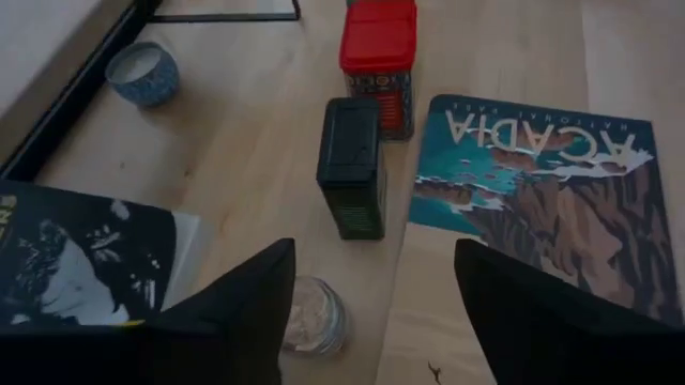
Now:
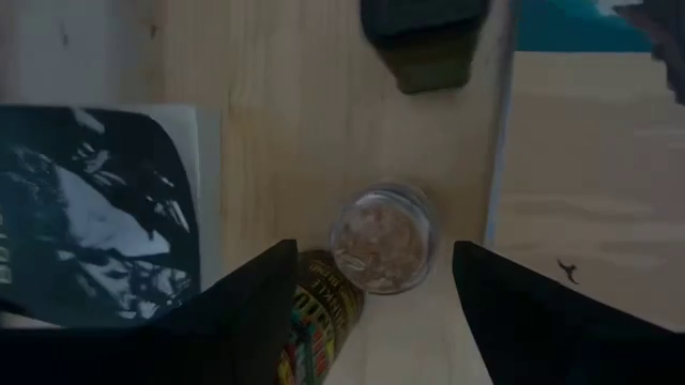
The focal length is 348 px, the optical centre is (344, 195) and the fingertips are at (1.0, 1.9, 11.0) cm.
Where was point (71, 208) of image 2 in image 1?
[56, 275]
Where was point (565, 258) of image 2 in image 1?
[433, 362]
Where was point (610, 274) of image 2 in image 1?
[464, 379]
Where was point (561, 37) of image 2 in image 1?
[432, 219]
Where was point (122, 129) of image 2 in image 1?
[143, 219]
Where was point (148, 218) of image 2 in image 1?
[121, 292]
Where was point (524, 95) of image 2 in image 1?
[412, 247]
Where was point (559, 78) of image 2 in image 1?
[431, 241]
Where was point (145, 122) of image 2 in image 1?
[165, 216]
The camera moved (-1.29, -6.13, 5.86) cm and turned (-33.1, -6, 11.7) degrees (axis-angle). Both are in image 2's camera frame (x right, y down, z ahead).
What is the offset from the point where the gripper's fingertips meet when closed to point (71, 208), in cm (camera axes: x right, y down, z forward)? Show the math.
In image 1: (56, 275)
Lens distortion: small
With the camera's turn undone = (56, 275) rotated by (33.1, 6, -11.7) degrees = (114, 121)
Parallax in y = 121 - 208 = -87 px
Pixels from centre = 121 - 195 = -74 px
Depth = (focal length * move down - pixels from centre * move ahead) / parallax = (348 * (-6.13) - (-74) * 5.86) / (-87) = (-2133.24 - (-433.64)) / (-87) = -1699.6 / (-87) = 19.5 cm
Right of the camera: about -15.6 cm
Down from the camera: about 0.7 cm
Offset = (right, down, depth) - fingertips = (-15.6, 0.7, 19.5) - (1.0, 1.9, 11.0) = (-16.6, -1.2, 8.5) cm
Between the fingers? no
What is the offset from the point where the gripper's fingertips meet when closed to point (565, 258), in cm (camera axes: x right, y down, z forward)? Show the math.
In image 1: (433, 362)
Lens distortion: small
With the camera's turn undone = (433, 362) rotated by (33.1, 6, -11.7) degrees = (476, 128)
Parallax in y = 128 - 258 = -130 px
Pixels from centre = 128 - 195 = -67 px
Depth = (focal length * move down - pixels from centre * move ahead) / parallax = (348 * (-6.13) - (-67) * 5.86) / (-130) = (-2133.24 - (-392.62)) / (-130) = -1740.62 / (-130) = 13.4 cm
Right of the camera = (x - centre x) * depth / focal length = (565 - 344) * 13.4 / 348 = 8.5 cm
Down from the camera = (y - centre y) * depth / focal length = (258 - 195) * 13.4 / 348 = 2.4 cm
Offset = (right, down, depth) - fingertips = (8.5, 2.4, 13.4) - (1.0, 1.9, 11.0) = (7.5, 0.5, 2.4) cm
Between the fingers? no
